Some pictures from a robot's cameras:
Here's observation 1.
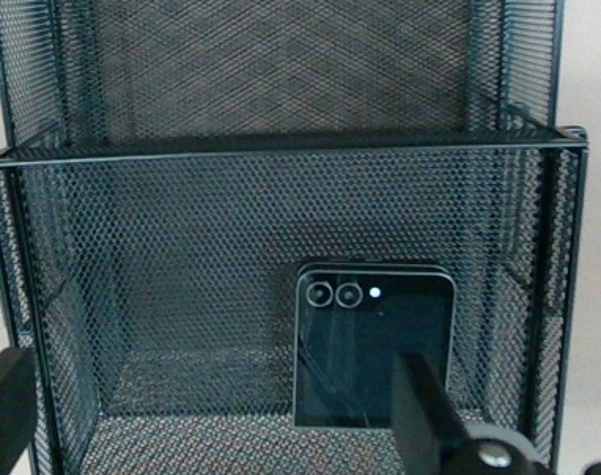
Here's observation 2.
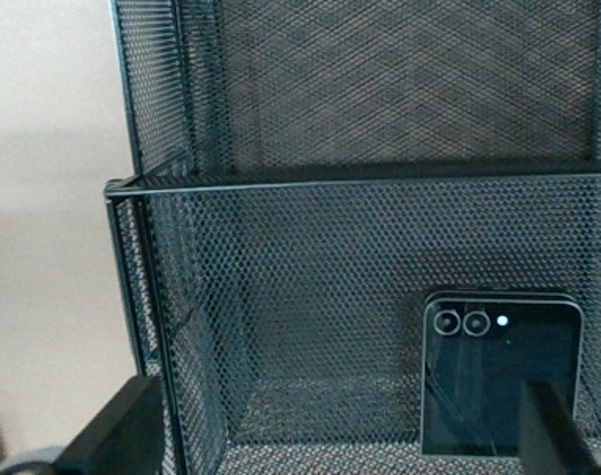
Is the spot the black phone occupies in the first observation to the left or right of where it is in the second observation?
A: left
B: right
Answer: A
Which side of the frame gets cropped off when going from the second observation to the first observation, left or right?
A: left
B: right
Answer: A
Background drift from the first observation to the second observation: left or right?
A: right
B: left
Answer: A
